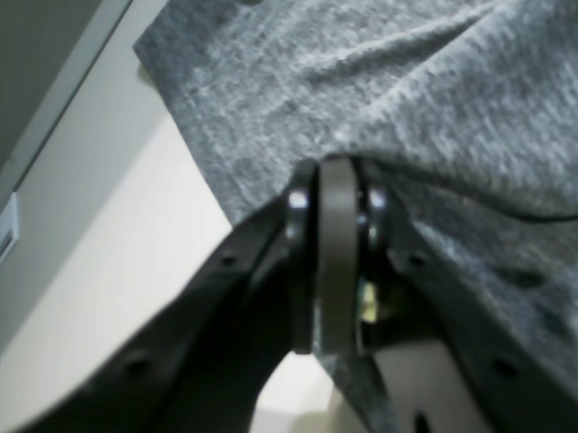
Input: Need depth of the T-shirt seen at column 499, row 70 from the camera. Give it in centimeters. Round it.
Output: 13 cm or so.
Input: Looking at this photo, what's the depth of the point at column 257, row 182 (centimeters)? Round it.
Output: Around 25 cm.
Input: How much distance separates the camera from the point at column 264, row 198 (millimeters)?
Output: Around 238 mm.
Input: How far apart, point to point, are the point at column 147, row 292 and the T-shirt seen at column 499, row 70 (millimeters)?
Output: They're about 239 mm apart.
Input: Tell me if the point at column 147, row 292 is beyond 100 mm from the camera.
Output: yes
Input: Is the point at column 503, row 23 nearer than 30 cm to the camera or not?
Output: yes
